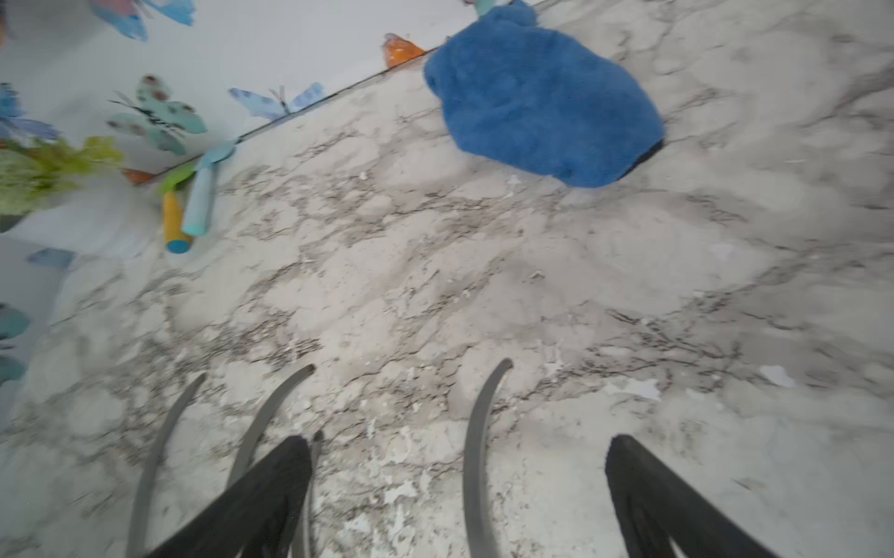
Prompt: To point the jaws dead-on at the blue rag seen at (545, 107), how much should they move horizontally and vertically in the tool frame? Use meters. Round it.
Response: The in-plane displacement from the gripper axis to the blue rag seen at (545, 107) amounts to 0.08 meters to the right and 0.09 meters up.

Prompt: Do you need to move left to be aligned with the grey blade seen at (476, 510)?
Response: no

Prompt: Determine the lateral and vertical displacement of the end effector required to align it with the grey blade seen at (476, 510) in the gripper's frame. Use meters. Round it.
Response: You'd move 0.02 meters to the right and 0.14 meters down.

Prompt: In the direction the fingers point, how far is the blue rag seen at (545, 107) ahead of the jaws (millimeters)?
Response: Close to 245 millimeters.

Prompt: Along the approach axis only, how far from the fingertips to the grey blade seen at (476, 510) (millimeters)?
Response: About 63 millimeters along the axis.

